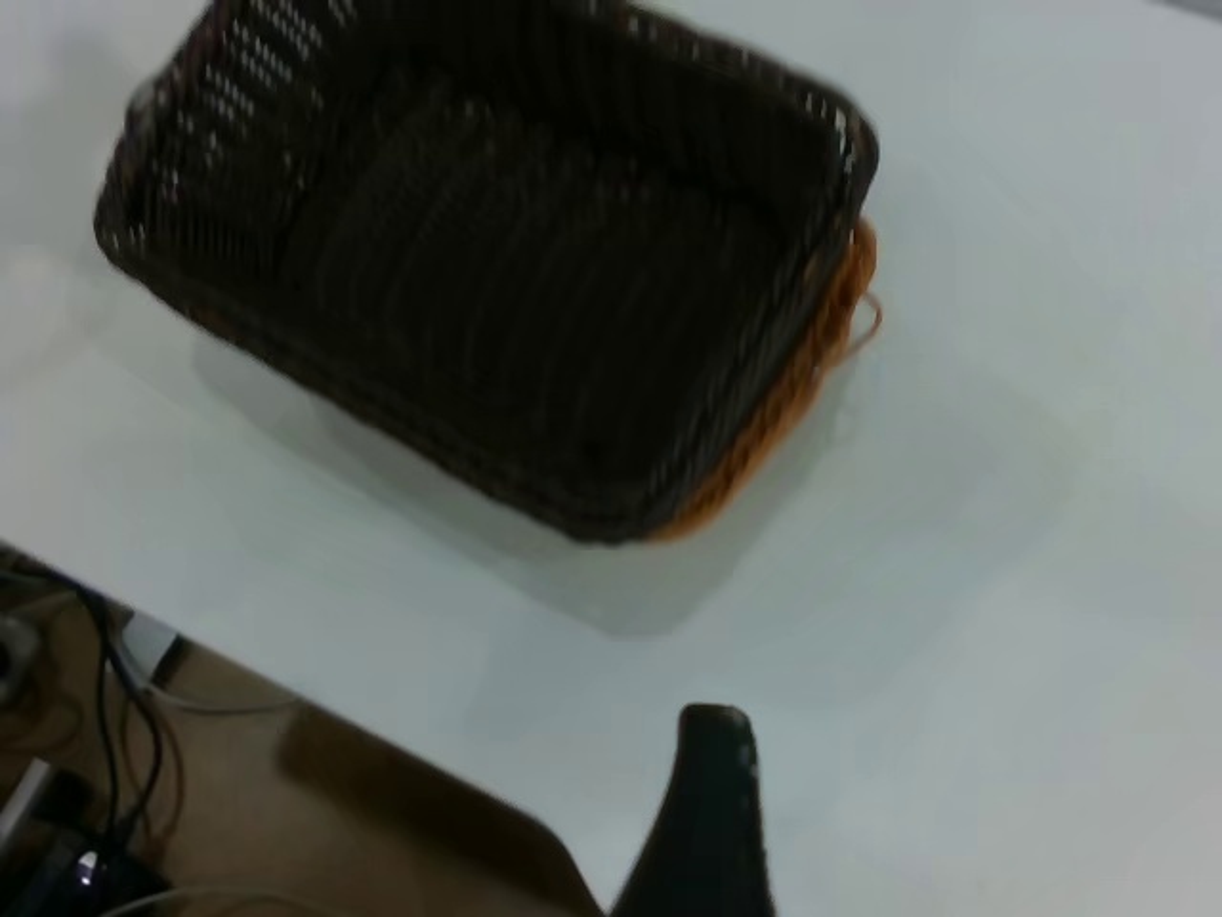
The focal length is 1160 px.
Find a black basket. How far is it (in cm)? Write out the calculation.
Position in the image: (497, 249)
Endpoints: (173, 55), (827, 374)
Size in the image = sqrt((827 - 173)^2 + (374 - 55)^2) = 728 px
True size ≈ 32.6 cm
Distance = focal length * true size / size in the image = 1160 * 32.6 / 728 = 51.9 cm
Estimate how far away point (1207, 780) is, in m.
0.498
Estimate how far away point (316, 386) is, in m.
0.473
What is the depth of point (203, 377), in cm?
62.3
